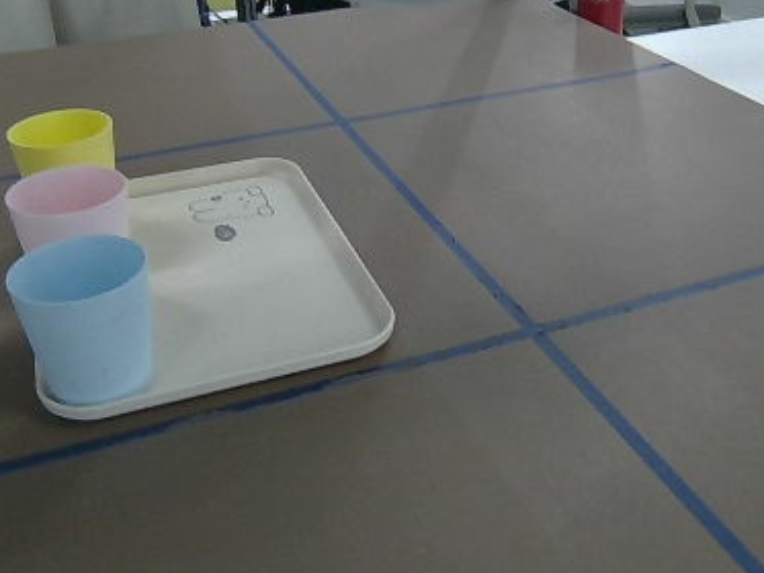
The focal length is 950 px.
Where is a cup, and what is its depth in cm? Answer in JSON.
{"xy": [111, 350], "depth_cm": 53.3}
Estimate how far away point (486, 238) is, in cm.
72.6
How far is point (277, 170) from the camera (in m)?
0.84
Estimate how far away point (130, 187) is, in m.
0.81
